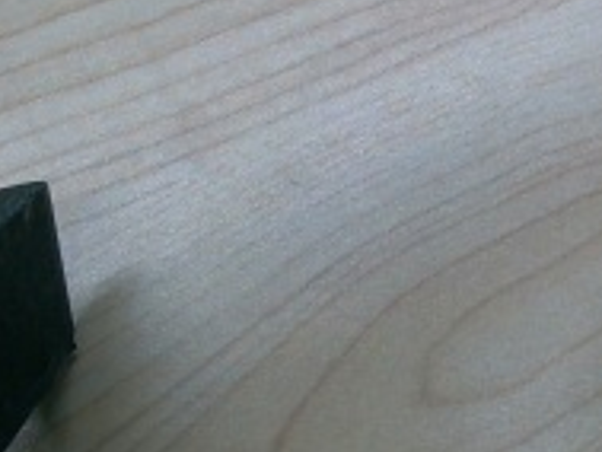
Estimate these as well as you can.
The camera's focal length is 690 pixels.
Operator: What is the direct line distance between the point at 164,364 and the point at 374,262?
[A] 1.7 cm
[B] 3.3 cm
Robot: [B]
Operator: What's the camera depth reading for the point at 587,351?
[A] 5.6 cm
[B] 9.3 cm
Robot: [B]
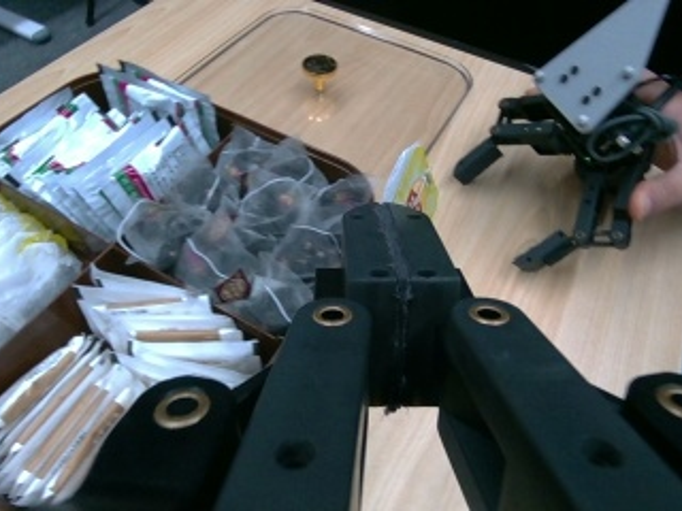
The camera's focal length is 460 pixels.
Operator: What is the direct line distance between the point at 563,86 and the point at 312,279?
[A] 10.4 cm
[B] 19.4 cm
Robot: [B]
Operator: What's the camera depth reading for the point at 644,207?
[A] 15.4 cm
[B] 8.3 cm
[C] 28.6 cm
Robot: [C]
